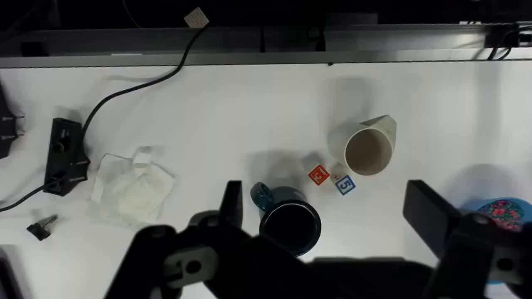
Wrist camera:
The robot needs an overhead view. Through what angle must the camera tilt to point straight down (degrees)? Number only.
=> 12
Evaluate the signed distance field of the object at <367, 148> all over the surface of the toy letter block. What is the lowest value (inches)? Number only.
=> 1.1
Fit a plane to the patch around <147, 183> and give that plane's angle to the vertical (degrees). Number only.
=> 87
